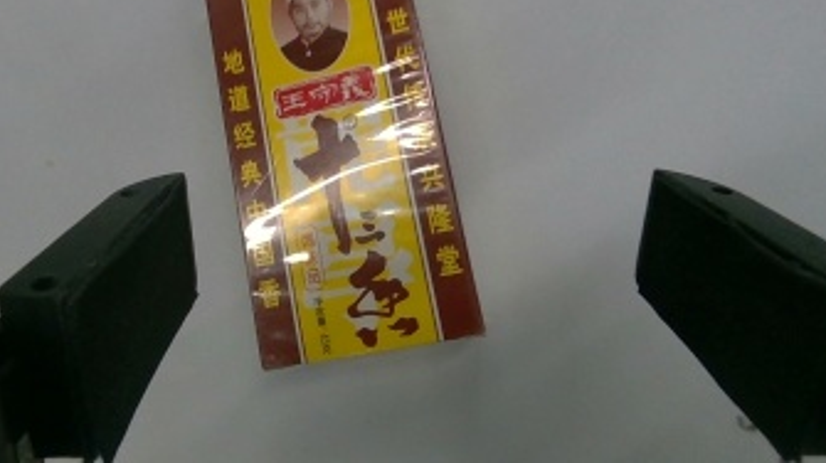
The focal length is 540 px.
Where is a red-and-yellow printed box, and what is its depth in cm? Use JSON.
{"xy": [351, 222], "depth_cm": 14.0}
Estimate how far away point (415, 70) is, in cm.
14.3
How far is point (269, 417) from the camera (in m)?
0.161
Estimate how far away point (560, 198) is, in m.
0.155
